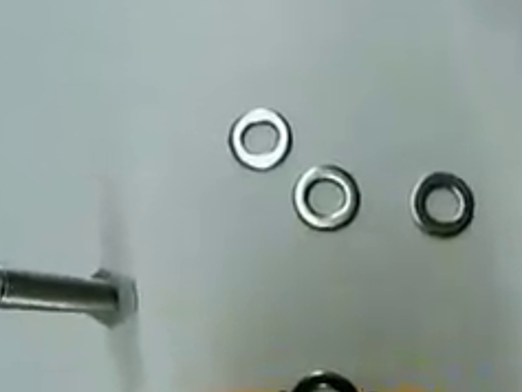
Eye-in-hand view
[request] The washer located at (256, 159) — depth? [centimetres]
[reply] 14.2 cm
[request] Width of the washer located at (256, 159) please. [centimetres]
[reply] 1.9 cm
